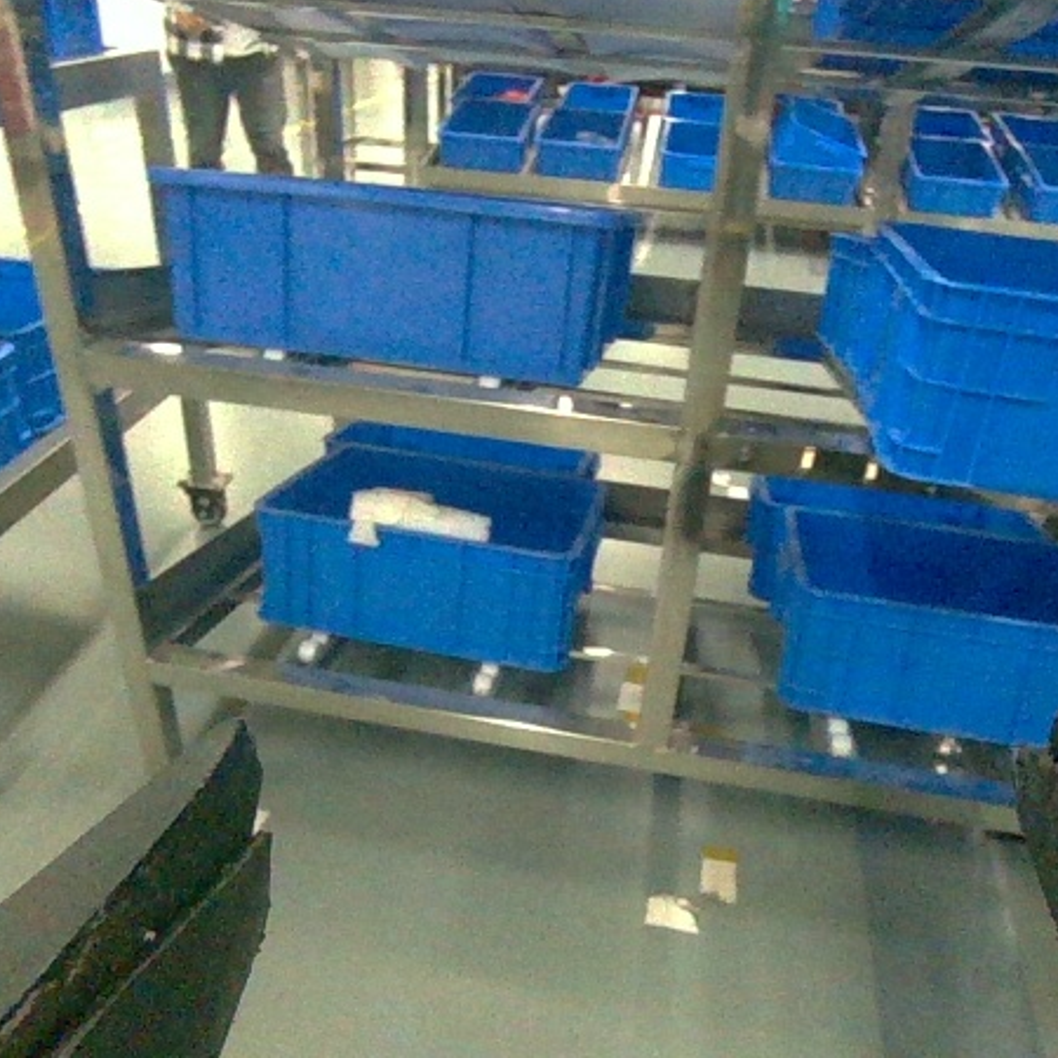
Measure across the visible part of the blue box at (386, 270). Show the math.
True size ~ 17.3 cm
Opposite edges: (377, 361), (395, 188)
Apparent size = sqrt((395 - 377)**2 + (361 - 188)**2) = 174 px
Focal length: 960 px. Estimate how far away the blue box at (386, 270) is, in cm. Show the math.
Depth = focal length * true size / apparent size = 960 * 17.3 / 174 = 95.4 cm
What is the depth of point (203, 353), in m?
1.000
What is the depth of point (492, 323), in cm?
95.7
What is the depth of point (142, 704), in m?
1.230
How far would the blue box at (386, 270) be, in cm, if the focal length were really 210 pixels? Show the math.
Depth = focal length * true size / apparent size = 210 * 17.3 / 174 = 20.9 cm
